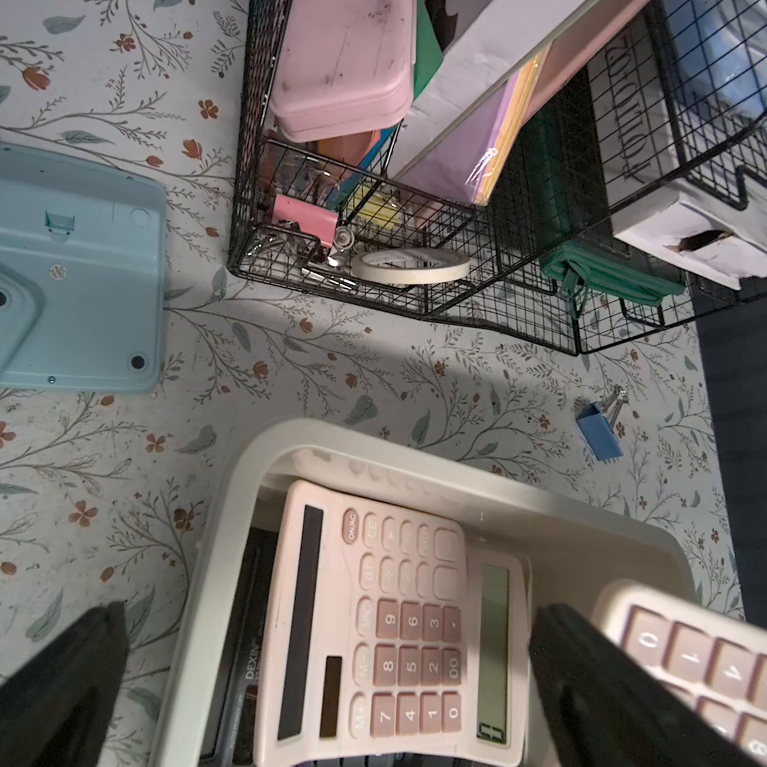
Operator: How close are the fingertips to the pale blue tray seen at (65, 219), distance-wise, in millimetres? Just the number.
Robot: 260
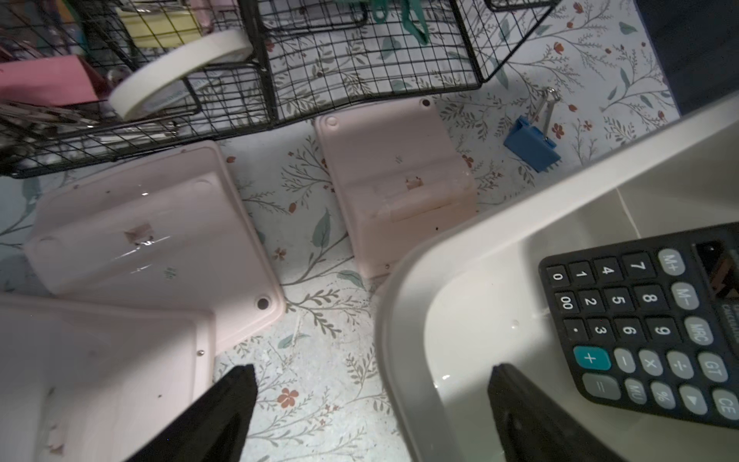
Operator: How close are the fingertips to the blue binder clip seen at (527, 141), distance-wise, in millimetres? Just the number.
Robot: 266
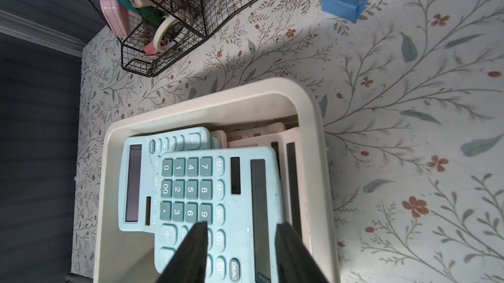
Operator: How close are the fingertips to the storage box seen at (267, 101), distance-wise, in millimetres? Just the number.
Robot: 97
